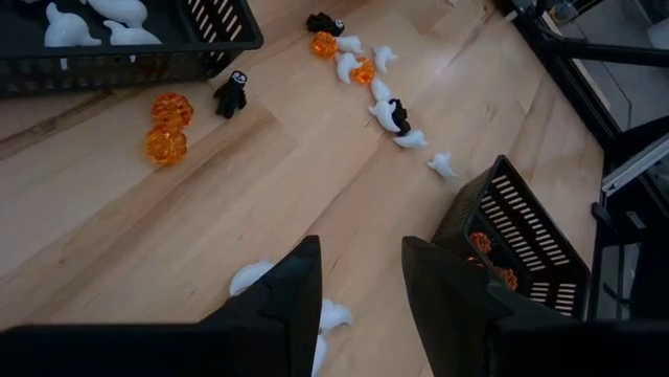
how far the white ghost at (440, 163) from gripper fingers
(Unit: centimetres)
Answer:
around 24.4 centimeters
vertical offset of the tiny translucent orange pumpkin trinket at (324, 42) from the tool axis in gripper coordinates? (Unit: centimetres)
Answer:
up: 7.7 centimeters
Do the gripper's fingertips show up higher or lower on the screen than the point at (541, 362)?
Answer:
higher
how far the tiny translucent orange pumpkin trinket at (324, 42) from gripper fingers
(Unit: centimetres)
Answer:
around 24.2 centimeters
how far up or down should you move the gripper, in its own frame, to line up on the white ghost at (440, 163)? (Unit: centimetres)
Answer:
down: 3.2 centimeters
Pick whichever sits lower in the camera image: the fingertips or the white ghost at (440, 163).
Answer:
the fingertips
